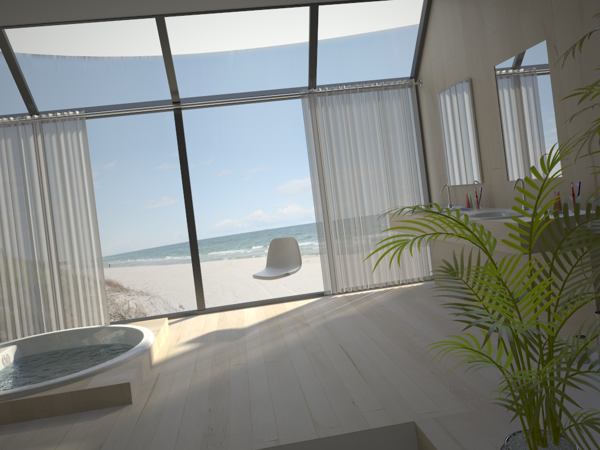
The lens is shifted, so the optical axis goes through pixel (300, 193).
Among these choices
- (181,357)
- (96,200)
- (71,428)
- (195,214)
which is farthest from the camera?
(195,214)

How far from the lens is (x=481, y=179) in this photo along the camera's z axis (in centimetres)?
426

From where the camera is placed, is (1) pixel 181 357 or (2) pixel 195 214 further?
(2) pixel 195 214

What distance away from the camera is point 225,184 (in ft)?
50.5

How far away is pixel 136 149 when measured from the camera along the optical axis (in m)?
14.8

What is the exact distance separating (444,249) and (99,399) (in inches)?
128

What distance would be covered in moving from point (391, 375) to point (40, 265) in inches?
141

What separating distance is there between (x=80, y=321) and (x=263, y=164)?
10.8 m

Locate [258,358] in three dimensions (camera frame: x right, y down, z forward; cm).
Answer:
(-28, 111, 351)

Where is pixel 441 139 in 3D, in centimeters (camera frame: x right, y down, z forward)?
(136, -52, 500)

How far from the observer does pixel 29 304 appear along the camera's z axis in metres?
4.87

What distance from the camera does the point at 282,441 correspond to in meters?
2.28

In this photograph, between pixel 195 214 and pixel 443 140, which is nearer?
pixel 443 140

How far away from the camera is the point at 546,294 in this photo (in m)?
1.52

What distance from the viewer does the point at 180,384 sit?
3175 mm

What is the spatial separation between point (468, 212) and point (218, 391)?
2.27m

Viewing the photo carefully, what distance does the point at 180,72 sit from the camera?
15214mm

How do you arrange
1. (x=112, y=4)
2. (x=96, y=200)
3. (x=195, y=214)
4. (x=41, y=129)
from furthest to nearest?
(x=195, y=214) → (x=96, y=200) → (x=41, y=129) → (x=112, y=4)

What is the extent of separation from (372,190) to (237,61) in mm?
11213

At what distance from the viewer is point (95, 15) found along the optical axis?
4.33 metres

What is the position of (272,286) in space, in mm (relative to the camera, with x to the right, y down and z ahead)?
(-831, 2757, 15485)

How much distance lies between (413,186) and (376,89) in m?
1.07

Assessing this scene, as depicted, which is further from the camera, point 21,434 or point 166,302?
point 166,302
